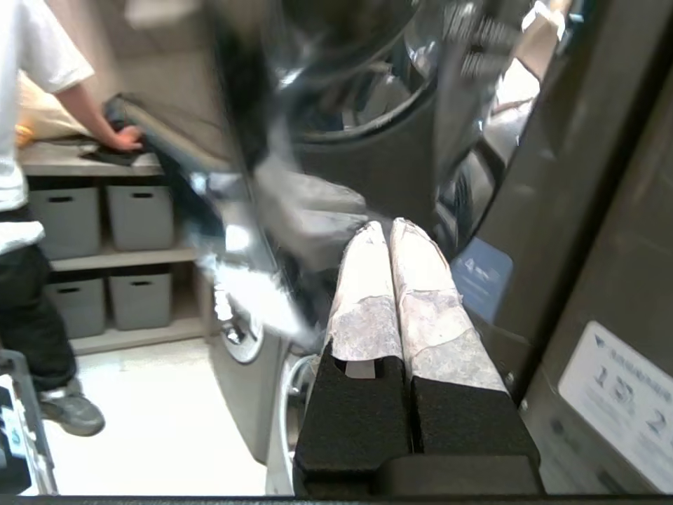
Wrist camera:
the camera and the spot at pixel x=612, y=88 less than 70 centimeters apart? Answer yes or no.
Yes
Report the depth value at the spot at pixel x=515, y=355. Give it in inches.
Around 22.6 inches
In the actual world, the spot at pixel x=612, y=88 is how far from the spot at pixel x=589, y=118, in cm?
Around 3.2 centimeters
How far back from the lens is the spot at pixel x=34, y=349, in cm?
Around 151.8 centimeters
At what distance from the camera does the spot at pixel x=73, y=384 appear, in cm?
Around 165.2 centimeters
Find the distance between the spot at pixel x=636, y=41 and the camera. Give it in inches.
Around 15.8 inches
